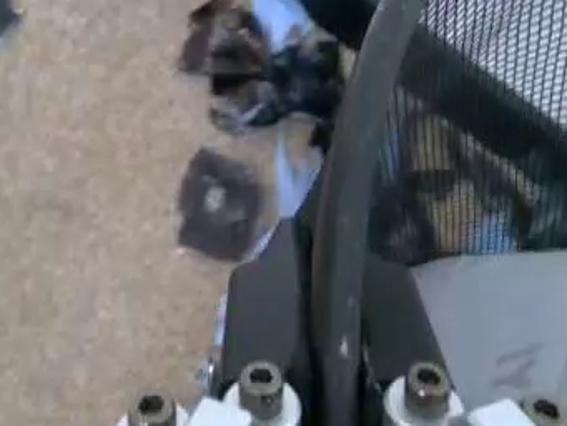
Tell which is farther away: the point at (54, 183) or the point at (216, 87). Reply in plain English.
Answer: My answer is the point at (216, 87).
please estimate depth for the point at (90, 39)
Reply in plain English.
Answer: Estimated at 39.5 centimetres.
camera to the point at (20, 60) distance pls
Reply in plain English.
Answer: Looks like 37.3 centimetres.
